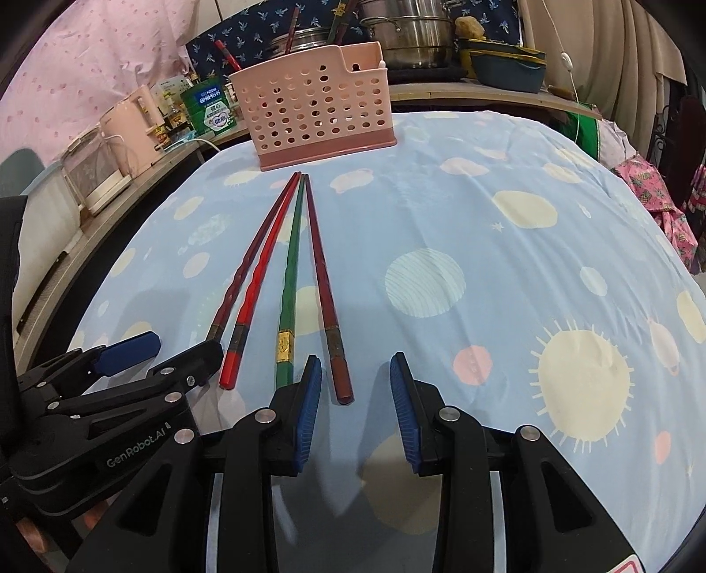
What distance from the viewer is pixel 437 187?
0.700 ft

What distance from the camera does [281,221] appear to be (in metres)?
0.222

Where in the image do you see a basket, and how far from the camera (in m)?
[315,106], 0.265 m

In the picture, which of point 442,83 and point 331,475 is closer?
point 331,475

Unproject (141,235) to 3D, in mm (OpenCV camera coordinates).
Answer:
(-305, -87, 297)

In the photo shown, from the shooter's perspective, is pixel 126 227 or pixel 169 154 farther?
pixel 169 154

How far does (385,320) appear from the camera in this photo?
0.142 meters

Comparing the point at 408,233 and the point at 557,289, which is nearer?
the point at 557,289

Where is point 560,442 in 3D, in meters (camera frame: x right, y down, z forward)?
(0.090, 0.064, 0.082)

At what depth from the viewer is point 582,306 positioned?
0.118m

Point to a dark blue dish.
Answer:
[507,68]

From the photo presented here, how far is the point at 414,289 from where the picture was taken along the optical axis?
0.495 ft

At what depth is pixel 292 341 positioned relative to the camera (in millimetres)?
142

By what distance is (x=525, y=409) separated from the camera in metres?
0.097

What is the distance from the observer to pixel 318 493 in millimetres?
93

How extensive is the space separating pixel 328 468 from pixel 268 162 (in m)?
0.352

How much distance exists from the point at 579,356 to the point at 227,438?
15.8cm

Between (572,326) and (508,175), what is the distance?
0.557 feet

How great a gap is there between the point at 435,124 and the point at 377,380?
39.4 centimetres
